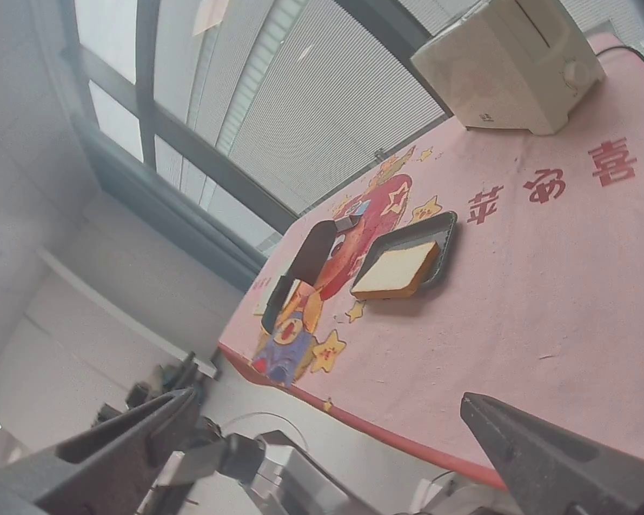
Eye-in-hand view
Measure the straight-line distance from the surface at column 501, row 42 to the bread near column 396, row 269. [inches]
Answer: 10.6 inches
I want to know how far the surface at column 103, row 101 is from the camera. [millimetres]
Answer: 1845 millimetres
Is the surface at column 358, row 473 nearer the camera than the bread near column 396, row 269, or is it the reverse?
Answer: the bread near column 396, row 269
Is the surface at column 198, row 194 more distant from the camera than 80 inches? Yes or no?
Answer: yes
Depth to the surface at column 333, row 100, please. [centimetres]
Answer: 101.4 centimetres
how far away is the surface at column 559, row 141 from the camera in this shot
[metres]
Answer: 0.228 metres
